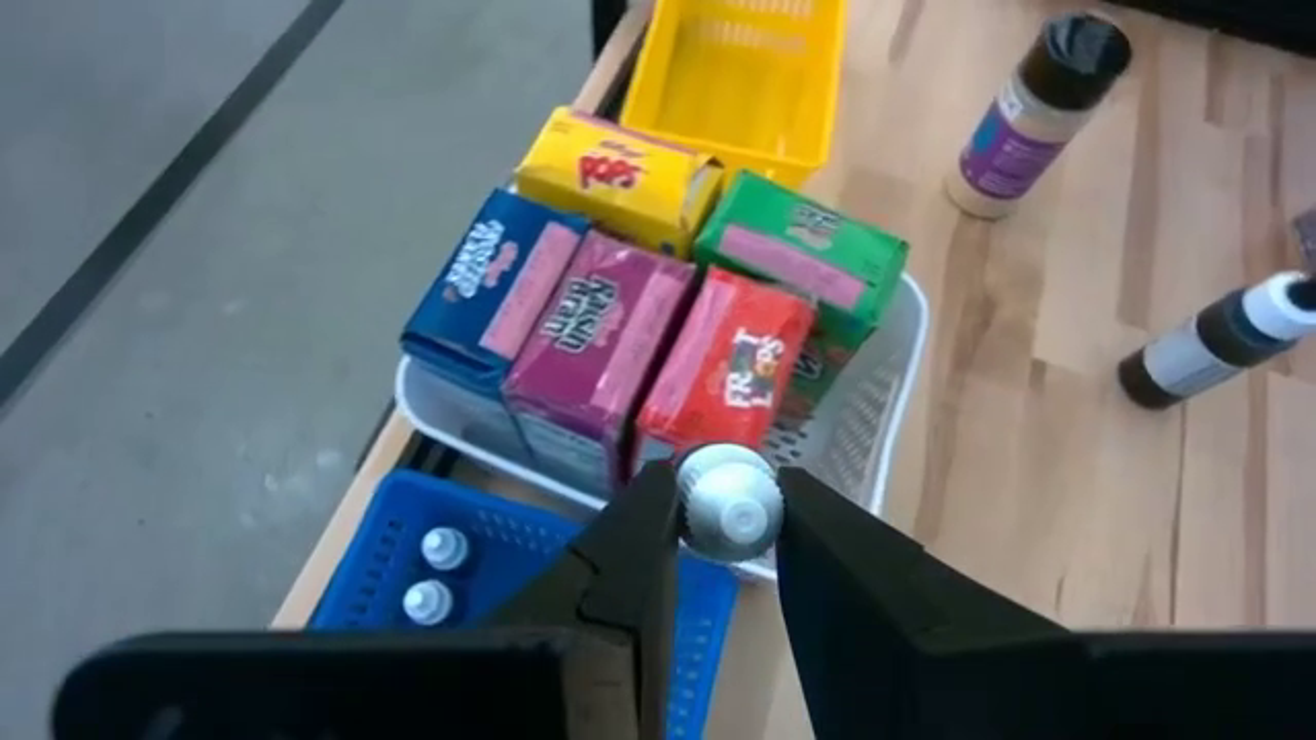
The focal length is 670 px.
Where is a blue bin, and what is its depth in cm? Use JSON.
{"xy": [393, 599], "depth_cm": 28.0}
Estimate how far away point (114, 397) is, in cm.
119.3
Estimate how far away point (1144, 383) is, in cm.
35.5
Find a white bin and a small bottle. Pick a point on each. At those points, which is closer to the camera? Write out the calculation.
White bin: at (874, 440), depth: about 27.2 cm
Small bottle: at (730, 500), depth: about 9.3 cm
Compare the depths: 9.3 < 27.2
Answer: small bottle
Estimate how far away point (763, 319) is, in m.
0.230
